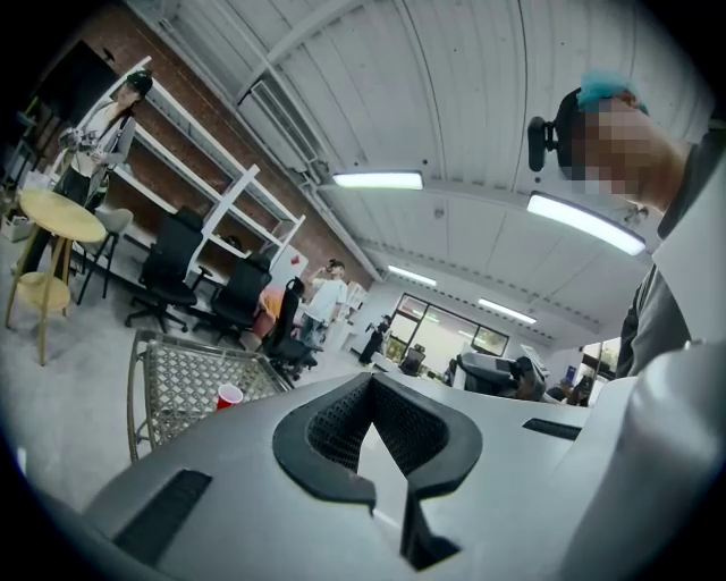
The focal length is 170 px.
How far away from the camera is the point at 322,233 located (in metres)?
3.455

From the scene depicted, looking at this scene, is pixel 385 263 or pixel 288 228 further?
pixel 385 263

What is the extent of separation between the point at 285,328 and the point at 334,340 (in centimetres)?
292.7

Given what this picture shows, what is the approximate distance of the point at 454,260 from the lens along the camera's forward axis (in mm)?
2887

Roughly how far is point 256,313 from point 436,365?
4422mm

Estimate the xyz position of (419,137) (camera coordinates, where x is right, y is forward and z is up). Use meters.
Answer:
(0.523, 1.313, 1.455)

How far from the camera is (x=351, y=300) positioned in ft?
15.601

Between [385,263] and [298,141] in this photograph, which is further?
[385,263]

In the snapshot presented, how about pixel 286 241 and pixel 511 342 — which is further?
pixel 511 342

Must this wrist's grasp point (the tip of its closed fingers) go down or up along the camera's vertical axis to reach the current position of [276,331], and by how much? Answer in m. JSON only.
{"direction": "down", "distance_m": 0.364}

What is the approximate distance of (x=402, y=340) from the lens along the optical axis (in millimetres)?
4891

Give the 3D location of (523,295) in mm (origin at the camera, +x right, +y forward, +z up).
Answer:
(2757, 2369, -138)

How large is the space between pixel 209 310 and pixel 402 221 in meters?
3.070

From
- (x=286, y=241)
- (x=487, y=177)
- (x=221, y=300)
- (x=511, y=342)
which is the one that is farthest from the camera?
(x=511, y=342)

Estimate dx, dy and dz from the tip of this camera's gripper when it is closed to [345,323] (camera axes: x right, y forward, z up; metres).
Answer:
(-0.521, 4.300, -0.894)

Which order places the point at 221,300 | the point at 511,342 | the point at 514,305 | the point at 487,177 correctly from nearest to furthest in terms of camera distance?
the point at 487,177 → the point at 221,300 → the point at 514,305 → the point at 511,342

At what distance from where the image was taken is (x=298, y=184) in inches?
98.75

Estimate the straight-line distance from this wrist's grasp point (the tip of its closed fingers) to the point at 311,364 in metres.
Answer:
1.820

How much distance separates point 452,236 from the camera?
2391 millimetres

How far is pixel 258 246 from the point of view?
2474mm

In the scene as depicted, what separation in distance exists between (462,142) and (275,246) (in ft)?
8.546

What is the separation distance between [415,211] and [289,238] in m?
1.875

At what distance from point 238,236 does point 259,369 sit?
2.319 meters

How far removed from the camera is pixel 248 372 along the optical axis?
24.55 inches

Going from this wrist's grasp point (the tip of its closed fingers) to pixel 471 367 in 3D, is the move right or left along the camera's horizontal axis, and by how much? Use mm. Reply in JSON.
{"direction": "right", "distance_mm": 124}

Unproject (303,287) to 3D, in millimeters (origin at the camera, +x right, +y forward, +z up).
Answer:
(-570, 1539, 1)

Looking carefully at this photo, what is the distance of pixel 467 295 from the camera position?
3.928 metres
